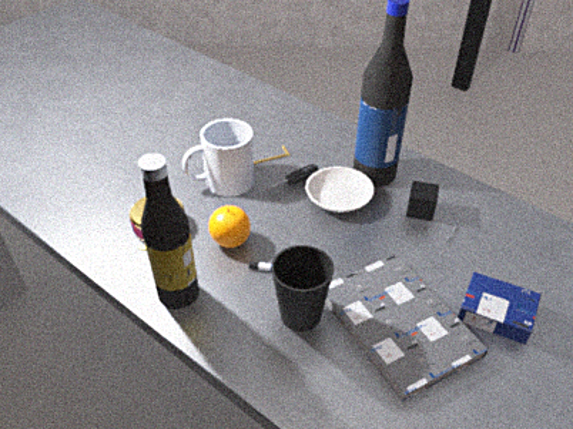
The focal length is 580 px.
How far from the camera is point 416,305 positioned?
0.790 metres

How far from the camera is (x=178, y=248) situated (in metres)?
0.734

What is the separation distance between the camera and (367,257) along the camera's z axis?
0.882m

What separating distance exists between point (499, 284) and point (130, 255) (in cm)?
53.9

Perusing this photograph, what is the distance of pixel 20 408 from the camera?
1.605 meters

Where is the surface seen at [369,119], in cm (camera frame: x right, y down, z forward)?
(13.1, -14.8, 92.8)

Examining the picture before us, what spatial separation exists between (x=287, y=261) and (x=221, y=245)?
153mm

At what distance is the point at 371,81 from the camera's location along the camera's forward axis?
2.927 ft

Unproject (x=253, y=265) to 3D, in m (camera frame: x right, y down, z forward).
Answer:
(-0.049, 0.076, 0.856)

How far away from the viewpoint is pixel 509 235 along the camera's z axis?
0.919m

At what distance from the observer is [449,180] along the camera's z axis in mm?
1022

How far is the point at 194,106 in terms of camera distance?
1194mm

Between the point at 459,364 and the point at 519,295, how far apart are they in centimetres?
14.4

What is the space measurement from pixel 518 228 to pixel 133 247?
0.606 m

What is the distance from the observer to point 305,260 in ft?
2.536

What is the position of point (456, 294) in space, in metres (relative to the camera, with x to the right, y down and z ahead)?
(0.244, 0.115, 0.828)
